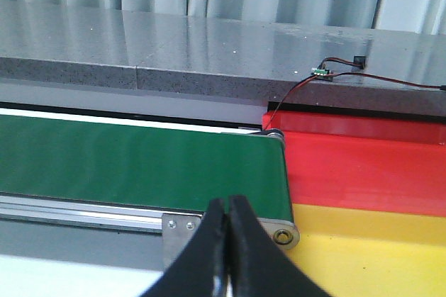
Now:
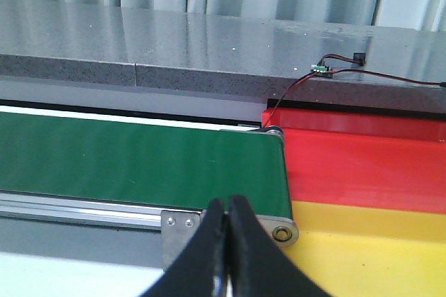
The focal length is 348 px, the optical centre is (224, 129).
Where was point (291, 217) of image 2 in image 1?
[292, 220]
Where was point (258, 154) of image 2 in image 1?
[259, 157]
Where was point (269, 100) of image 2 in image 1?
[269, 103]
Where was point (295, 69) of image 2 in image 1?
[295, 72]
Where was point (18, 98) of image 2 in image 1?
[19, 100]
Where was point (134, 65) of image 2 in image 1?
[135, 68]
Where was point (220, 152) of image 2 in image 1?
[220, 154]
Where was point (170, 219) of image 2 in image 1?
[171, 222]
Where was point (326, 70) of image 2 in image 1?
[326, 73]
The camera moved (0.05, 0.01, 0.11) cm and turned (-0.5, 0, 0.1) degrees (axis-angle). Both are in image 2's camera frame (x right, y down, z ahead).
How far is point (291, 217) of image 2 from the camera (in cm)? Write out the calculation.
Same point in image 1: (292, 220)
Lens distortion: small
With the camera's turn undone = (292, 220) rotated by (0.5, 0, -0.1) degrees = (292, 217)
Shift in x = 292 - 291 = 1 px, too small to triangulate
Depth ≈ 29.0 cm
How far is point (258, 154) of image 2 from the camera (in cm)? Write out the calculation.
Same point in image 1: (259, 157)
Lens distortion: small
With the camera's turn undone = (259, 157) rotated by (0.5, 0, -0.1) degrees = (259, 154)
Shift in x = 259 - 258 = 1 px, too small to triangulate
Depth ≈ 37.9 cm
